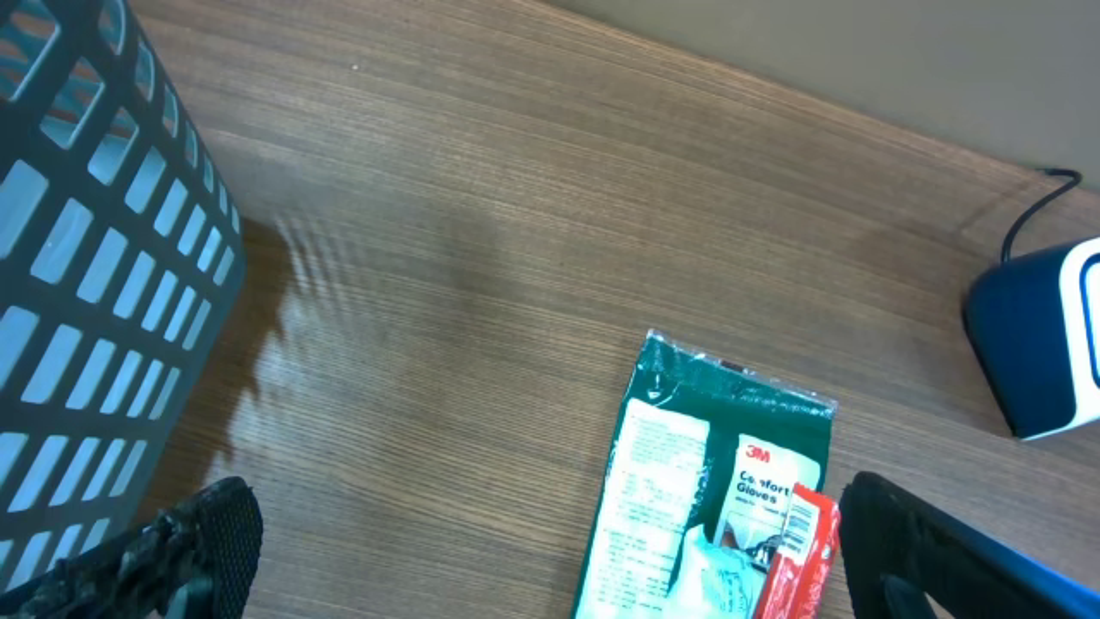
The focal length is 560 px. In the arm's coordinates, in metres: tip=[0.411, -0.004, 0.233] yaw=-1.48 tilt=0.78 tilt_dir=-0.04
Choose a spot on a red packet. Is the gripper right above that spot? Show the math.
Red packet: at (800, 564)
Spot straight below the gripper: (492, 497)
Gap right in the picture ≈ 0.183 m
Gap up in the picture ≈ -0.036 m
Picture right, in the arm's axes = (cos(yaw), sin(yaw)) = (cos(-1.48), sin(-1.48)) = (0.091, -0.996)
Picture up, in the arm's axes = (-sin(yaw), cos(yaw)) = (0.996, 0.091)
Move = gap right × picture right + gap up × picture up = 0.183 × (0.091, -0.996) + (-0.036) × (0.996, 0.091) = (-0.019, -0.186) m
Goal = tip + move = (0.411, -0.004) + (-0.019, -0.186) = (0.392, -0.190) m
Distance to move = √((-0.019)² + (-0.186)²) = 0.187 m
Lined up (within 0.02 m)? 0.187 ≥ 0.02, so no
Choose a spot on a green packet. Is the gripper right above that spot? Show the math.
Green packet: at (724, 432)
Spot straight below the gripper: (492, 497)
Gap right in the picture ≈ 0.140 m
Gap up in the picture ≈ 0.040 m
Picture right, in the arm's axes = (cos(yaw), sin(yaw)) = (cos(-1.48), sin(-1.48)) = (0.091, -0.996)
Picture up, in the arm's axes = (-sin(yaw), cos(yaw)) = (0.996, 0.091)
Move = gap right × picture right + gap up × picture up = 0.140 × (0.091, -0.996) + 0.040 × (0.996, 0.091) = (0.053, -0.136) m
Goal = tip + move = (0.411, -0.004) + (0.053, -0.136) = (0.464, -0.140) m
Distance to move = √(0.053² + (-0.136)²) = 0.146 m
Lined up (within 0.02 m)? 0.146 ≥ 0.02, so no
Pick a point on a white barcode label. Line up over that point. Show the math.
White barcode label: at (800, 527)
Spot straight below the gripper: (492, 497)
Gap right in the picture ≈ 0.185 m
Gap up in the picture ≈ -0.015 m
Picture right, in the arm's axes = (cos(yaw), sin(yaw)) = (cos(-1.48), sin(-1.48)) = (0.091, -0.996)
Picture up, in the arm's axes = (-sin(yaw), cos(yaw)) = (0.996, 0.091)
Move = gap right × picture right + gap up × picture up = 0.185 × (0.091, -0.996) + (-0.015) × (0.996, 0.091) = (0.002, -0.186) m
Goal = tip + move = (0.411, -0.004) + (0.002, -0.186) = (0.413, -0.190) m
Distance to move = √(0.002² + (-0.186)²) = 0.186 m
Already lined up (within 0.02 m)? 0.186 ≥ 0.02, so no
